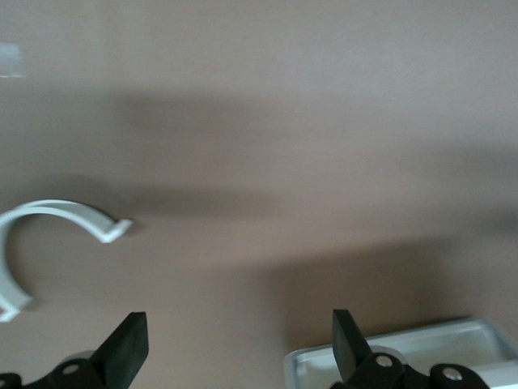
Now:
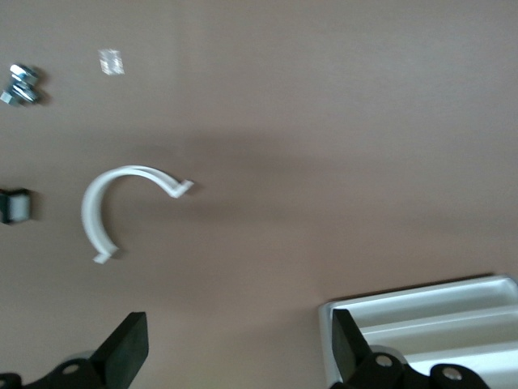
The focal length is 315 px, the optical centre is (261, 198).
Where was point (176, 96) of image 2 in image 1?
[104, 112]
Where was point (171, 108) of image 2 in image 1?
[99, 127]
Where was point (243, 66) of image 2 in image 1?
[196, 77]
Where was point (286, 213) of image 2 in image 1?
[248, 257]
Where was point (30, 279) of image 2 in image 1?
out of view
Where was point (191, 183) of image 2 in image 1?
[129, 223]
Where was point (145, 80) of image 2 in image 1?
[59, 88]
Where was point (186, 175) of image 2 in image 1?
[123, 211]
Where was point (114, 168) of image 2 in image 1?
[19, 204]
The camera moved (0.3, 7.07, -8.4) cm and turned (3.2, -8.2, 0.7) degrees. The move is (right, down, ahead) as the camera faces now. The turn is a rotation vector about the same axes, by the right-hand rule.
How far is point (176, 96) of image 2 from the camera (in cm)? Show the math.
In image 1: (104, 112)
Lens distortion: small
Without the rotation = (104, 112) rotated by (-3.2, 8.2, -0.7) degrees = (158, 137)
Parallax in y = 137 - 96 = 41 px
Pixels from centre = 137 - 198 = -61 px
Depth = (focal length * move down - pixels from centre * move ahead) / parallax = (315 * 7.07 - (-61) * (-8.4)) / 41 = (2227.05 - 512.4) / 41 = 1714.65 / 41 = 41.8 cm
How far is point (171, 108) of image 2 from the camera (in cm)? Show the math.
In image 1: (99, 127)
Lens distortion: small
Without the rotation = (99, 127) rotated by (-3.2, 8.2, -0.7) degrees = (153, 151)
Parallax in y = 151 - 108 = 43 px
Pixels from centre = 151 - 198 = -47 px
Depth = (focal length * move down - pixels from centre * move ahead) / parallax = (315 * 7.07 - (-47) * (-8.4)) / 43 = (2227.05 - 394.8) / 43 = 1832.25 / 43 = 42.6 cm
